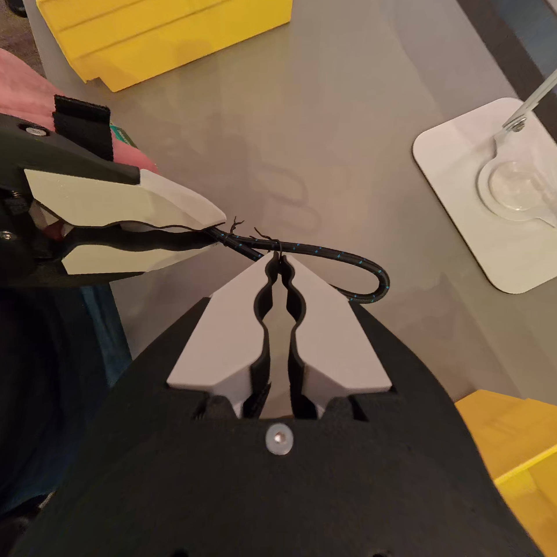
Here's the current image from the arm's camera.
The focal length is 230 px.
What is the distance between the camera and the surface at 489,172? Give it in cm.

29 cm

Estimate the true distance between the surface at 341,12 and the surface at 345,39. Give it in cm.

5 cm

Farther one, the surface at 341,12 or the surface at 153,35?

the surface at 341,12

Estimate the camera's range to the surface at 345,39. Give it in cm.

33 cm

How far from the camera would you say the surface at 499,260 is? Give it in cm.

27 cm

